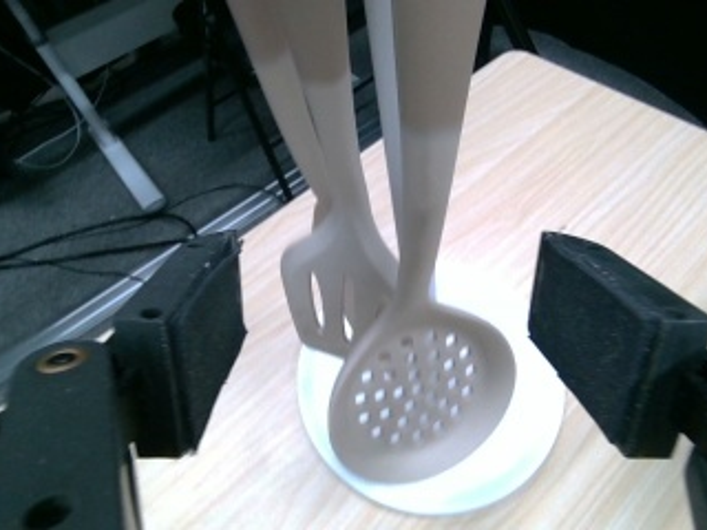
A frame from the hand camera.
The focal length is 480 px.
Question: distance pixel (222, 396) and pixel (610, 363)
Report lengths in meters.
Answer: ~0.362 m.

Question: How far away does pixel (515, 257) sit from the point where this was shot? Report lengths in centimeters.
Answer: ~44.7 cm.

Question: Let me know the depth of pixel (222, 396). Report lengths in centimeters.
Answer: ~39.9 cm.

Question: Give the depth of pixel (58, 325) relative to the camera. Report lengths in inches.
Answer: ~47.6 in.

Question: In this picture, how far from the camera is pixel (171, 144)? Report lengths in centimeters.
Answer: ~156.4 cm.

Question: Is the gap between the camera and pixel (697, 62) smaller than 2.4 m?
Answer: Yep.

